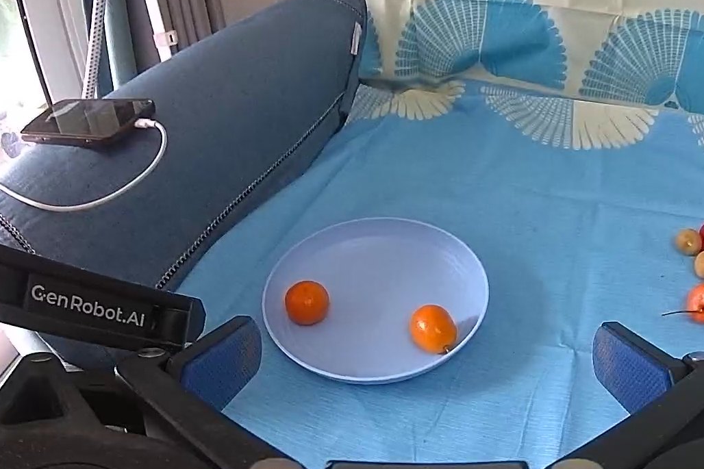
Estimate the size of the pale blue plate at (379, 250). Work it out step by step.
Actual span ≈ 19.9 cm
Edge pixels: (261, 301), (488, 301)
Apparent span = 488 − 261 = 227 px
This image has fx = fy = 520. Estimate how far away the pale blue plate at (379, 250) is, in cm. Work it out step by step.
Depth = focal length × actual span / apparent span = 520 × 19.9 / 227 = 45.6 cm
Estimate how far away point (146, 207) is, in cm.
41.8
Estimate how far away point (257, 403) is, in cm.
37.3
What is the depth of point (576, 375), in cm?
38.6
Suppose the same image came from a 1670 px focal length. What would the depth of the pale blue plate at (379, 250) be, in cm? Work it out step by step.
Depth = focal length × actual span / apparent span = 1670 × 19.9 / 227 = 146.4 cm
